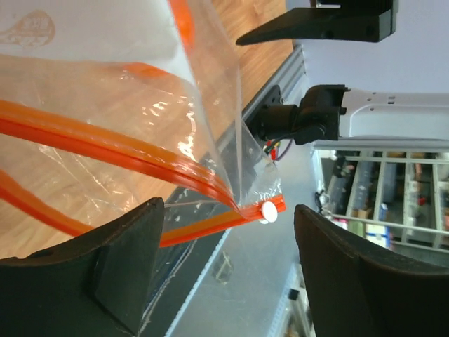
Question: how far sideways is the orange-red zip strip at (126, 151) from the tool tip
Answer in metres. Round it.
Answer: left by 0.03 m

